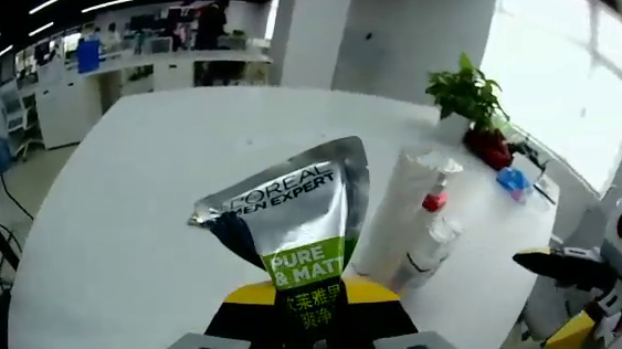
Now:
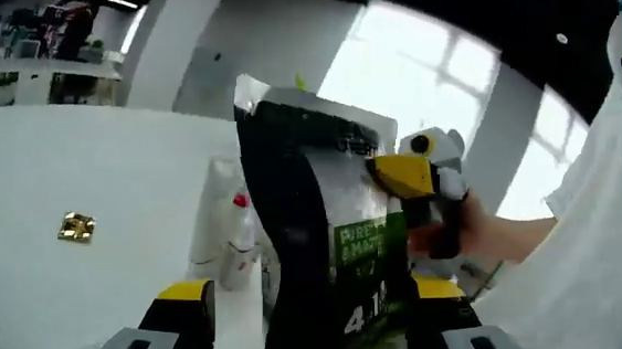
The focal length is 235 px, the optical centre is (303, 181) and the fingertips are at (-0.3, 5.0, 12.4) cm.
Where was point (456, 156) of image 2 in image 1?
out of view
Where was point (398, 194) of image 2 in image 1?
out of view
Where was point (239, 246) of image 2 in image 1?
[419, 263]
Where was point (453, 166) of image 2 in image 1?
out of view
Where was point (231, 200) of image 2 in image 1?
[420, 203]
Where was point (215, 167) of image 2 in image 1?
[408, 161]
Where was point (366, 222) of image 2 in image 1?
out of view
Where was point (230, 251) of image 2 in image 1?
[407, 267]
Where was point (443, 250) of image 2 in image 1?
out of view
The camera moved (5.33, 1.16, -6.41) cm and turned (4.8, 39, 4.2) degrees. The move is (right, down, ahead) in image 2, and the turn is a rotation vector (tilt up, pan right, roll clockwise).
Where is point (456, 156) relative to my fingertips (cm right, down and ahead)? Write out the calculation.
Match in image 1: out of view, so can't triangulate
Depth by eye ≈ 20.1 cm
Right of the camera ≈ 15.7 cm
Down from the camera ≈ -2.6 cm
From the fingertips = (right, down, depth) - fingertips = (15.7, -2.6, 20.1) - (-0.3, 5.0, 12.4) = (16.0, -7.6, 7.7) cm
Is that point where the fingertips would close? no
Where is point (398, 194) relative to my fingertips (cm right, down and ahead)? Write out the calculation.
Match in image 1: out of view, so can't triangulate
Depth by eye ≈ 13.4 cm
Right of the camera ≈ 5.8 cm
Down from the camera ≈ 0.8 cm
From the fingertips = (right, down, depth) - fingertips = (5.8, 0.8, 13.4) - (-0.3, 5.0, 12.4) = (6.1, -4.2, 1.0) cm
Is that point where the fingertips would close? no
